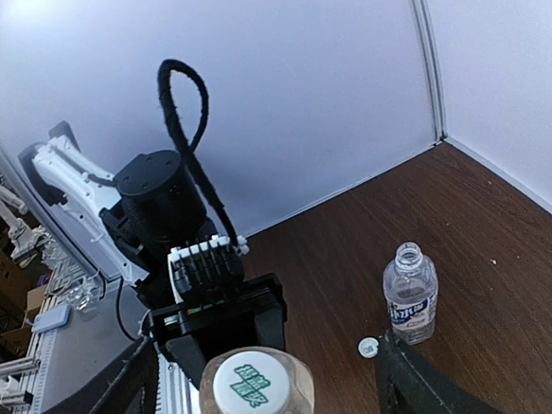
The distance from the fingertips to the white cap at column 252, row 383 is 21 mm.
